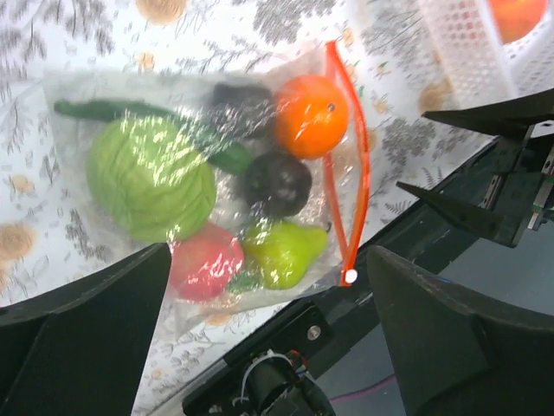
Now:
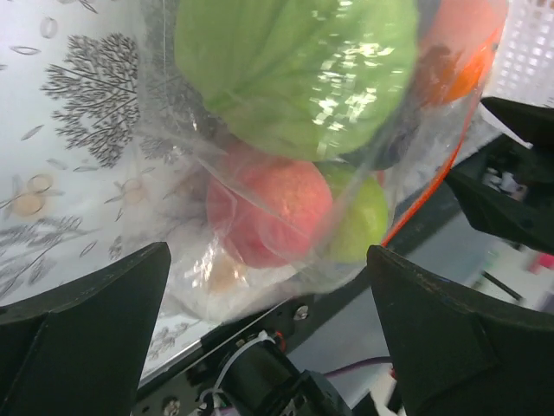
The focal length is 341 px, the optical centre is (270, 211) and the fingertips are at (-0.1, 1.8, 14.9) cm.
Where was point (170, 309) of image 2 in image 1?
[184, 337]
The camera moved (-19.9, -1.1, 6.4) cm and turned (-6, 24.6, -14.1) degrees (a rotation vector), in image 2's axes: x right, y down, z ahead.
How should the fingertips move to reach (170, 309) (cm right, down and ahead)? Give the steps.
Same point in image 1: (184, 337)
Lens distortion: small
Without the rotation = (184, 337) rotated by (6, -24.6, 14.1) degrees = (-29, 274)
Shift in x = -29 - 170 = -199 px
Pixels from centre = -29 - 270 = -299 px
Depth = (focal length * move right - pixels from centre * move ahead) / shift = (341 * (-19.9) - (-299) * 6.4) / (-199) = (-6785.9 - (-1913.6)) / (-199) = -4872.3 / (-199) = 24.5 cm
Right of the camera = (x - centre x) * depth / focal length = (170 - 270) * 24.5 / 341 = -7.2 cm
Down from the camera = (y - centre y) * depth / focal length = (309 - 211) * 24.5 / 341 = 7.0 cm
Offset = (right, down, depth) - fingertips = (-7.2, 7.0, 24.5) - (-0.1, 1.8, 14.9) = (-7.1, 5.2, 9.6) cm
If I closed now, would that point be between the fingertips? no
